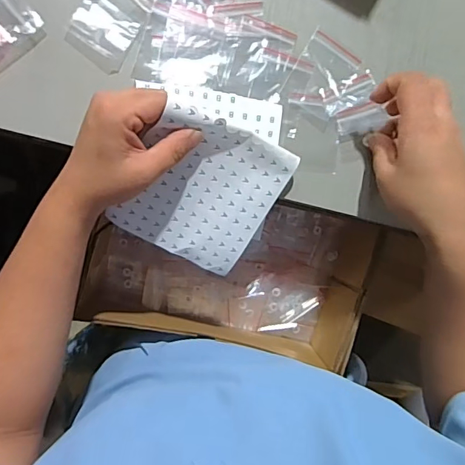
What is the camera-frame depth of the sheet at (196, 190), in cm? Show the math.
Edges: (241, 96), (165, 251)
Actual span across the view ≈ 14.3 cm
Span in pixels = √((241 - 165)² + (251 - 96)²) = 173 px
Focal length ≈ 450 px
Distance = focal length · actual span / span in pixels = 450 · 14.3 / 173 = 37.2 cm
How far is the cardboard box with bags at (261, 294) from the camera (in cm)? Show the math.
Edges: (91, 244), (362, 298)
Actual span across the view ≈ 30.4 cm
Span in pixels = √((362 - 91)² + (298 - 244)²) = 276 px
Distance = focal length · actual span / span in pixels = 450 · 30.4 / 276 = 49.6 cm
